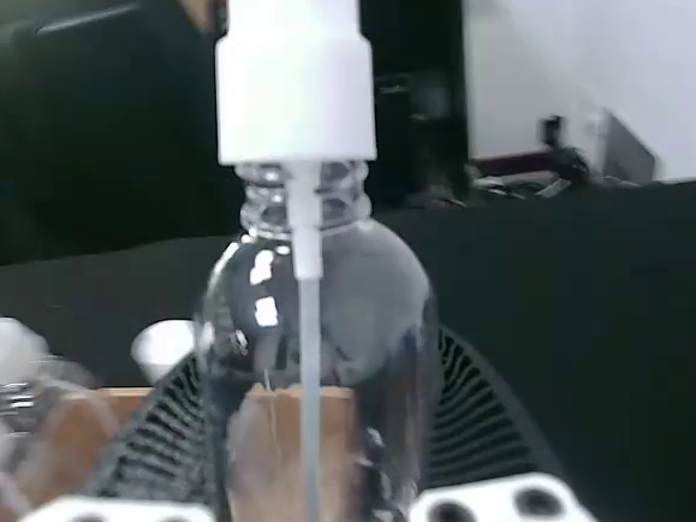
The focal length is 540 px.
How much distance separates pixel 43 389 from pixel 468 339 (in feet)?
0.734

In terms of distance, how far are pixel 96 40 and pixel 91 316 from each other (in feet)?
1.120

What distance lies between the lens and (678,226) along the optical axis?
1.240ft

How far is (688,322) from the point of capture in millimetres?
313

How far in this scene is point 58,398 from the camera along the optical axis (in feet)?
0.773

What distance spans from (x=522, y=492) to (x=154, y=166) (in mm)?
692

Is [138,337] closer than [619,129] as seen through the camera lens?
Yes

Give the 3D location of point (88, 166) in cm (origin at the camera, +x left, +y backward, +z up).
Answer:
(31.9, -67.5, 11.6)

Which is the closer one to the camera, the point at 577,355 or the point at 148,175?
the point at 577,355

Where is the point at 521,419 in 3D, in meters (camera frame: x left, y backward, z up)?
(-0.030, -0.094, -0.027)

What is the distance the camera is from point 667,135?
101.9cm

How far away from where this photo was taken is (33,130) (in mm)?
633

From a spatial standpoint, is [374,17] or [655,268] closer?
[655,268]

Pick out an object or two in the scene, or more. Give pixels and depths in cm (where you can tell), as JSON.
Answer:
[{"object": "dip tube", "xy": [307, 367], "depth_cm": 9.3}, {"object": "bottle", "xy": [319, 318]}]

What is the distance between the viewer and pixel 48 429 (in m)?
0.230

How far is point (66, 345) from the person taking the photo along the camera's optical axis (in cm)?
38.7

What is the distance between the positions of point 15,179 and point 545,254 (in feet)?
2.018

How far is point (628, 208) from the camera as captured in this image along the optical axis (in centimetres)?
40.2
